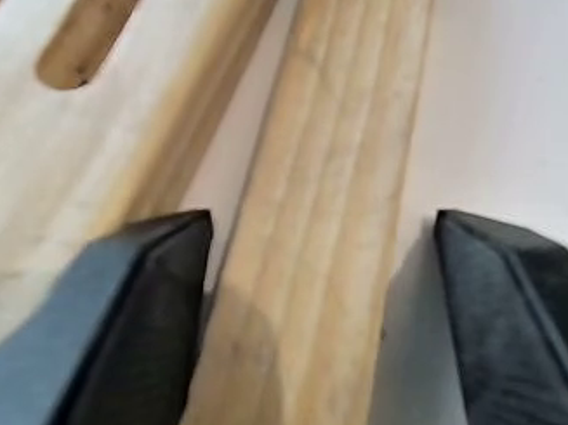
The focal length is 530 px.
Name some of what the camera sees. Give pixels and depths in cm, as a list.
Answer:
- slotted leg (7, 167): 8.7 cm
- short pale crossbar (356, 63): 10.3 cm

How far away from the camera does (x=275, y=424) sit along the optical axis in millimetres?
78

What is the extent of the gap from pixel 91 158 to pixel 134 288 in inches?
1.08

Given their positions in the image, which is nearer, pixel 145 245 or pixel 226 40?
pixel 145 245

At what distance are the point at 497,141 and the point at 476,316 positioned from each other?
1.76 inches

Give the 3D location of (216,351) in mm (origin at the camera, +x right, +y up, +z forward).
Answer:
(-11, -22, 83)

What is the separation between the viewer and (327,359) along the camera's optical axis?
0.08 metres

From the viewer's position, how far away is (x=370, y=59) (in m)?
0.10

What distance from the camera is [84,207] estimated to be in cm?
8.4

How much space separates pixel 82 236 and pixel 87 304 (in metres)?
0.02

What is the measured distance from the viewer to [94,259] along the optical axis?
7.6cm

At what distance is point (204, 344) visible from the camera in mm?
85

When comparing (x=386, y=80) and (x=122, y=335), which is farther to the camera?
(x=386, y=80)

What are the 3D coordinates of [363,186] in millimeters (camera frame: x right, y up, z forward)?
(14, 5, 94)

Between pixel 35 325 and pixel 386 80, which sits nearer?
pixel 35 325

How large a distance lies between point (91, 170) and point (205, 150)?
0.03m

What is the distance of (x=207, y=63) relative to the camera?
0.10m

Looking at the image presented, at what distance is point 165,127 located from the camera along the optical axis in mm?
90
